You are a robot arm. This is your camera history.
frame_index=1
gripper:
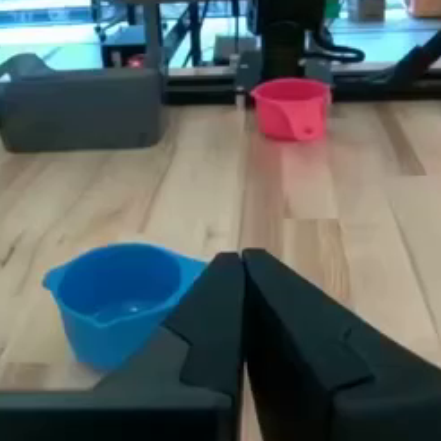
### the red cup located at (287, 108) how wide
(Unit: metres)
0.076 m

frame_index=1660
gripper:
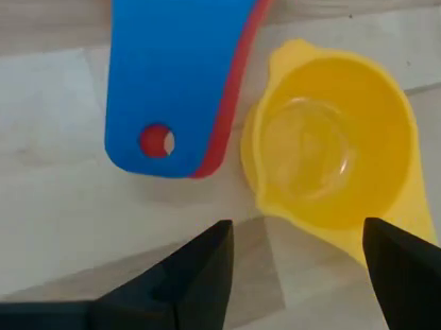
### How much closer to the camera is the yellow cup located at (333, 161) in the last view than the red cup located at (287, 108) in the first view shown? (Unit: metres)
0.439 m

